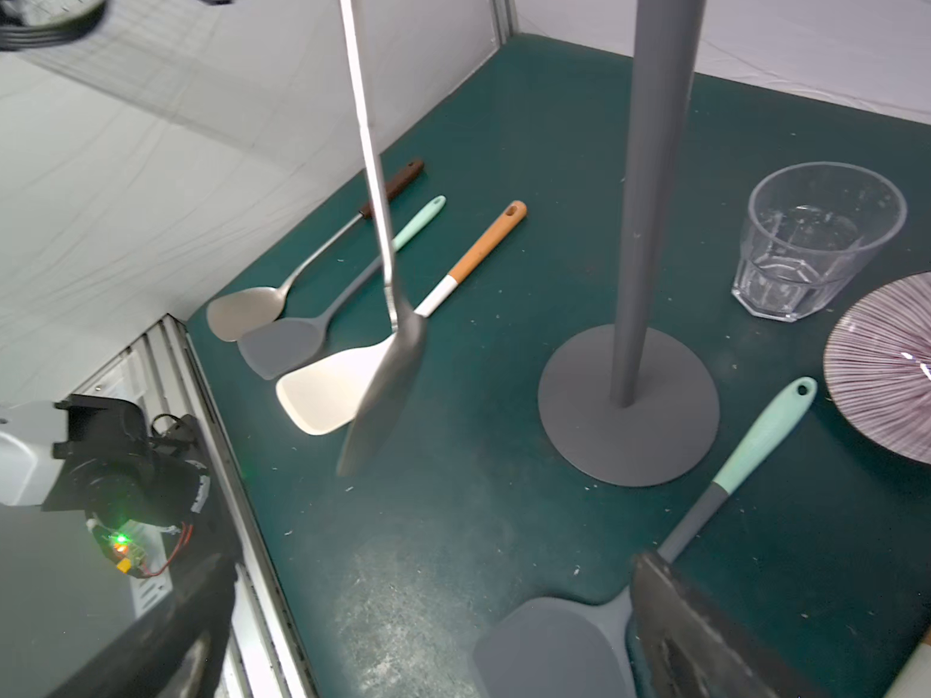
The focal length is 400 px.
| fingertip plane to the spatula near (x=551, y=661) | 0.099m |
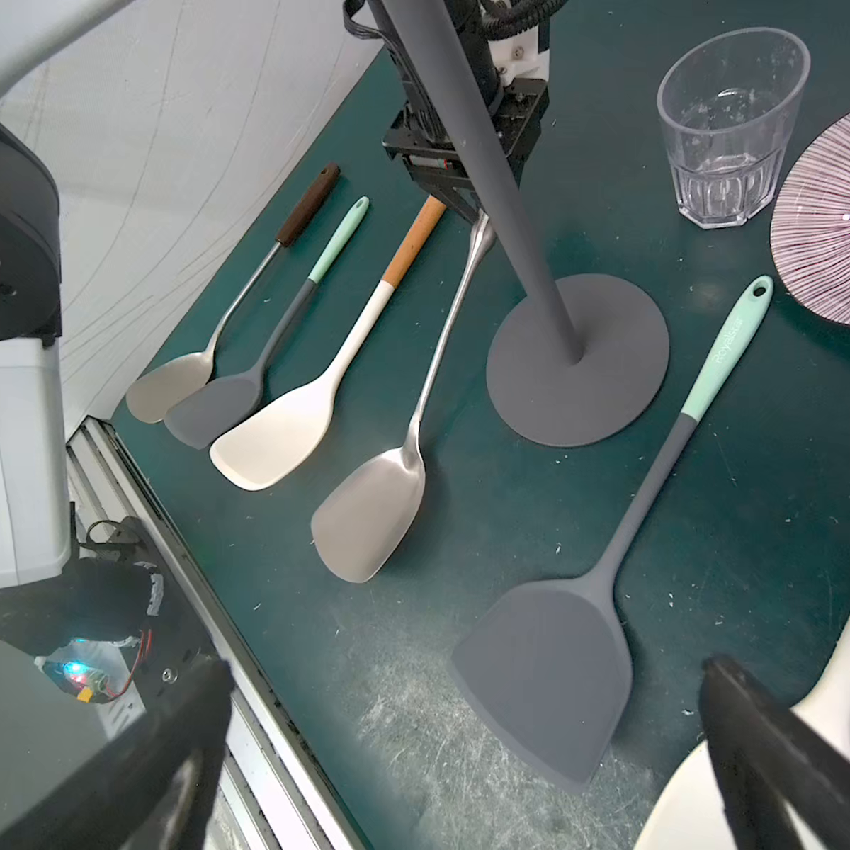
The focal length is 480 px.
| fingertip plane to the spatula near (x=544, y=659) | 0.131m |
